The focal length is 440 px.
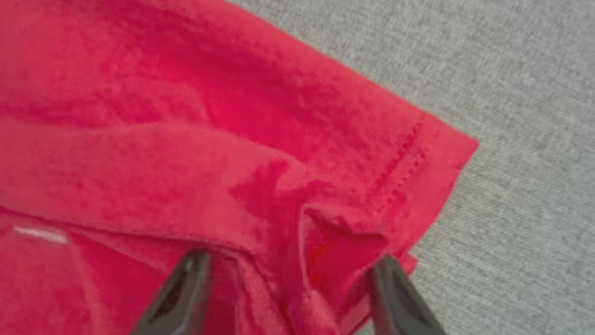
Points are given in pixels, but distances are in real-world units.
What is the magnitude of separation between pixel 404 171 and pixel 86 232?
85mm

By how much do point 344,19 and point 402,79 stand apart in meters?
0.025

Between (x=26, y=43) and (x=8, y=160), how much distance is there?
0.035m

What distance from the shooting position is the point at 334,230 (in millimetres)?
110

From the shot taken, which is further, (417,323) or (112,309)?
(112,309)

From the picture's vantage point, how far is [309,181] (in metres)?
0.113

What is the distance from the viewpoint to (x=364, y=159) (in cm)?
11.9

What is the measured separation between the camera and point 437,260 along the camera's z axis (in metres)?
0.120

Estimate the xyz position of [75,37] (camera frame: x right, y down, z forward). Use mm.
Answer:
(-63, -37, 125)

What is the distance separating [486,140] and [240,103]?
6.9cm

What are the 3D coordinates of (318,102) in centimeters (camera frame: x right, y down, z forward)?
(0.5, -1.7, 12.0)

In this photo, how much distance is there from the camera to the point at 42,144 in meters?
0.116

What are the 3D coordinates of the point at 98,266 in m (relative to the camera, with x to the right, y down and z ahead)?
(-0.053, 0.026, 0.111)

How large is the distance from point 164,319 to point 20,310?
58 millimetres

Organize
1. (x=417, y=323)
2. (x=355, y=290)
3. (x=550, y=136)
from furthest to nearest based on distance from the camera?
(x=550, y=136), (x=355, y=290), (x=417, y=323)

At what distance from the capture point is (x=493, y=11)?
5.47 inches

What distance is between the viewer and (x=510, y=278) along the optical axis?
119mm

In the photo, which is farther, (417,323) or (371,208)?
(371,208)

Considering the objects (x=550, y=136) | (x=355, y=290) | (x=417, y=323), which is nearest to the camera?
(x=417, y=323)

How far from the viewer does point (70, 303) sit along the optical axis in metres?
0.110

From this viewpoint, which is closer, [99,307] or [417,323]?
[417,323]

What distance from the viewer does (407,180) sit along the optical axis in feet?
0.381

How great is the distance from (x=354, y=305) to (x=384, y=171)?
0.036 m
